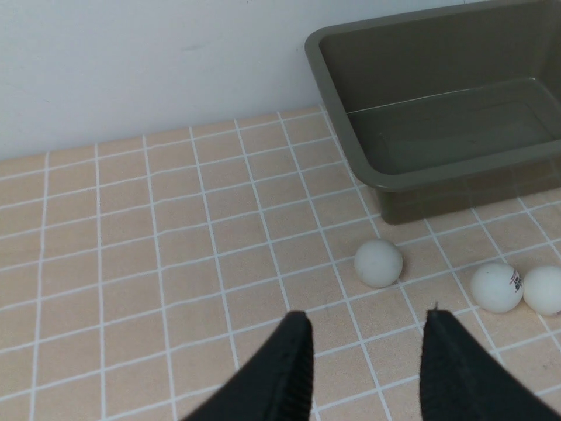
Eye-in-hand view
The ball at (496, 285) is how far from the camera?

around 40.5 centimetres

The ball at (496, 285): how wide?

around 3.9 centimetres

